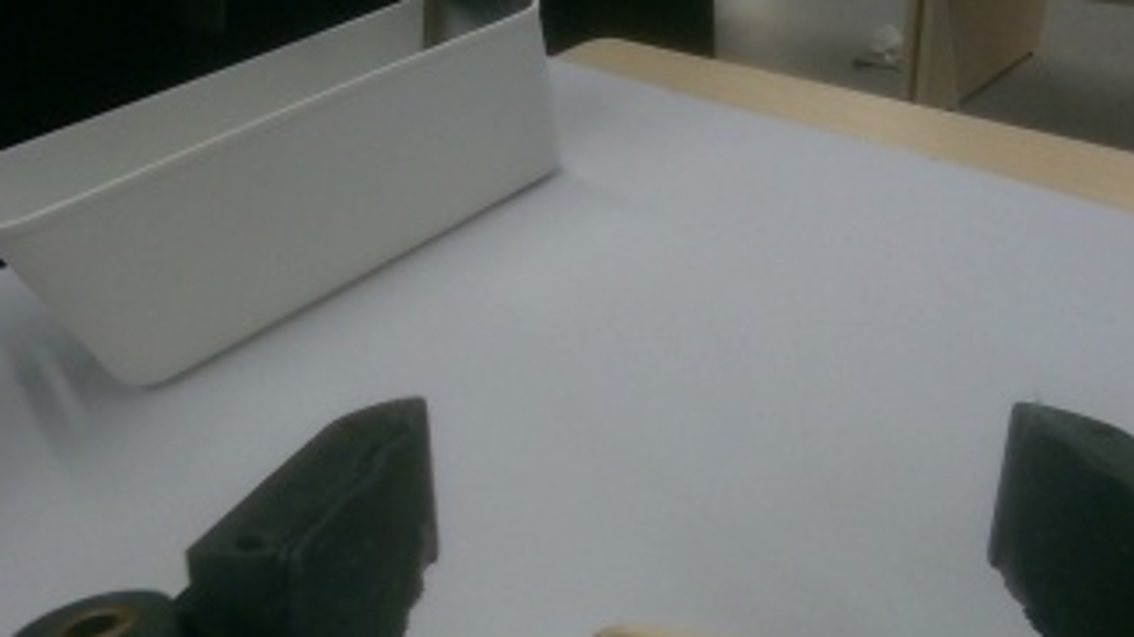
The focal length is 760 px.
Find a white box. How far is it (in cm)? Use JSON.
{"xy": [187, 215], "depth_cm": 32.6}
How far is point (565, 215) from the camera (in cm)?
42.1
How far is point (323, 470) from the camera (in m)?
0.08
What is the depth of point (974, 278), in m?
0.33
